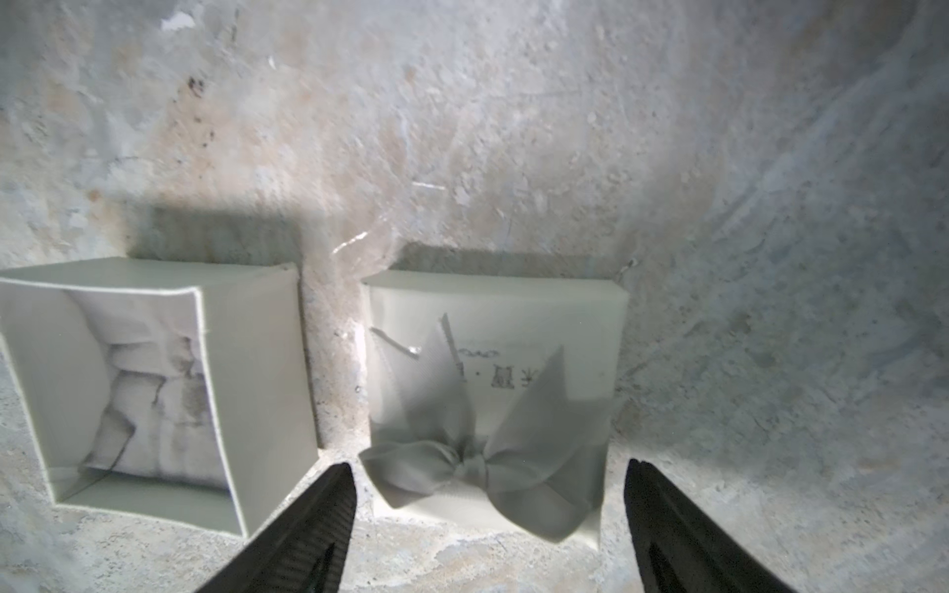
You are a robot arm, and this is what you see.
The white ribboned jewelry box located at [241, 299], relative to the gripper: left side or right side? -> Left.
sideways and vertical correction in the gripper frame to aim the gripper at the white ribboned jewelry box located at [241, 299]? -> Left by 6.9 cm and up by 4.5 cm.
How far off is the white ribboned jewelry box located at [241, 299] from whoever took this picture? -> Approximately 9.3 cm.
